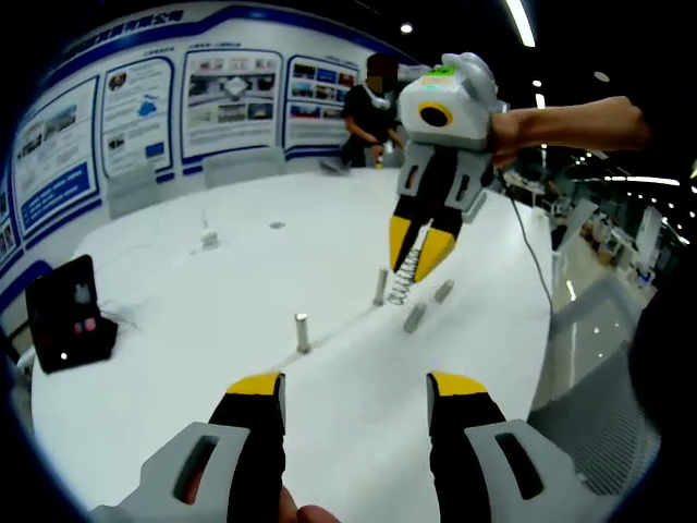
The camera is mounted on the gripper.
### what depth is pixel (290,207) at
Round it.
about 65 centimetres

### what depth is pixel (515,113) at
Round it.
about 17 centimetres

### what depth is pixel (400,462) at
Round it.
about 15 centimetres

